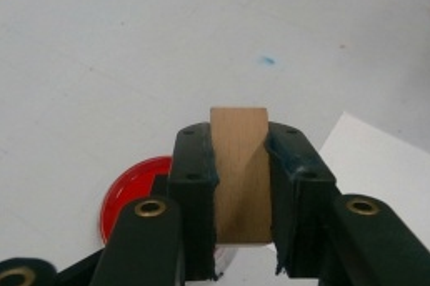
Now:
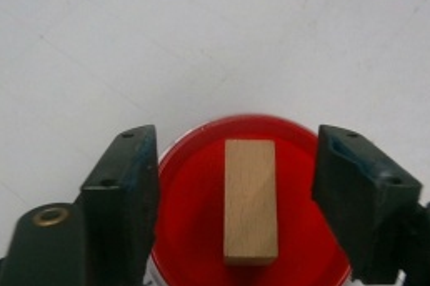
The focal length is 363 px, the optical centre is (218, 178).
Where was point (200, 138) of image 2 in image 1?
[133, 174]
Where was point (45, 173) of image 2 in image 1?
[43, 206]
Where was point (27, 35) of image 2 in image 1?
[28, 123]
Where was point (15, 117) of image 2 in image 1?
[23, 174]
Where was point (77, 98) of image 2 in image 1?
[61, 159]
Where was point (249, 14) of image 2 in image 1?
[168, 93]
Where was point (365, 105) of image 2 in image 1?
hidden
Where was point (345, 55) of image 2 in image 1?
hidden
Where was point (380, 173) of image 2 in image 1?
on the gripper
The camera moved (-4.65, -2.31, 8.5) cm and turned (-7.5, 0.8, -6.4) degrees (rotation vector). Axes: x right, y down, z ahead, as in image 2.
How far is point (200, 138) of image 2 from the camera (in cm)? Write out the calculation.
In image 1: (133, 174)
Lens distortion: small
With the camera's turn undone = (133, 174) rotated by (7.5, -0.8, 6.4) degrees = (130, 116)
Disparity in x = 130 - 200 = -70 px
Pixels from centre = 130 - 218 = -88 px
Depth = (focal length * move right - pixels from centre * move ahead) / disparity = (363 * (-4.65) - (-88) * 8.5) / (-70) = (-1687.95 - (-748)) / (-70) = -939.95 / (-70) = 13.4 cm
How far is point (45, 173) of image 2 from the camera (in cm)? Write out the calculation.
In image 1: (43, 206)
Lens distortion: small
With the camera's turn undone = (43, 206) rotated by (7.5, -0.8, 6.4) degrees = (37, 138)
Disparity in y = 138 - 173 = -35 px
Pixels from centre = 138 - 178 = -40 px
Depth = (focal length * move down - pixels from centre * move ahead) / disparity = (363 * (-2.31) - (-40) * 8.5) / (-35) = (-838.53 - (-340)) / (-35) = -498.53 / (-35) = 14.2 cm
